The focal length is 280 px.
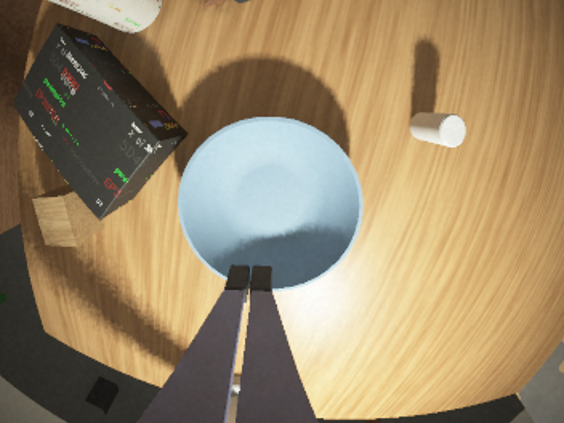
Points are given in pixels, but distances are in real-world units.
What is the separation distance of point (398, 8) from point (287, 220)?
21.8 centimetres

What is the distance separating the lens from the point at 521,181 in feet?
0.785

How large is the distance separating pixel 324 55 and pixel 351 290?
0.228 metres

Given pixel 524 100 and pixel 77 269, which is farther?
pixel 77 269

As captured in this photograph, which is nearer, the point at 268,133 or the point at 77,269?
the point at 268,133

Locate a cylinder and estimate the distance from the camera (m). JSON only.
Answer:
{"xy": [438, 128], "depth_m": 0.174}

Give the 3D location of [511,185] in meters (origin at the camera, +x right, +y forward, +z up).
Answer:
(0.261, 0.241, 0.021)

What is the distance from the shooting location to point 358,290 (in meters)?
0.280

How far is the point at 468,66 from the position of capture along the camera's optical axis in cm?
20.0

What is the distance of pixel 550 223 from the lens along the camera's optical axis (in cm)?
25.9

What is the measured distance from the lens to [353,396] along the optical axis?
35.3 centimetres

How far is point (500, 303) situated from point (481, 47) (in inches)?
13.08

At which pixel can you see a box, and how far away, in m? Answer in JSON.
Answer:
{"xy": [95, 119], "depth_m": 0.163}

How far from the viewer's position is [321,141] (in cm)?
19.5

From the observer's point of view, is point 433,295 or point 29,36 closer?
point 433,295

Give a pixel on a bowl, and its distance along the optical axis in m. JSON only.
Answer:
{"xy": [271, 201], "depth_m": 0.242}

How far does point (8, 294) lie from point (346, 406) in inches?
104.43

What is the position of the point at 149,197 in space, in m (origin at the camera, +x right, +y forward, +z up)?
(-0.126, 0.246, 0.011)

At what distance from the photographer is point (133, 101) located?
173 mm

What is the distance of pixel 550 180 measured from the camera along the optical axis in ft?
0.782

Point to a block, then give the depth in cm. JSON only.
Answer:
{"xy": [64, 218], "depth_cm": 20.2}
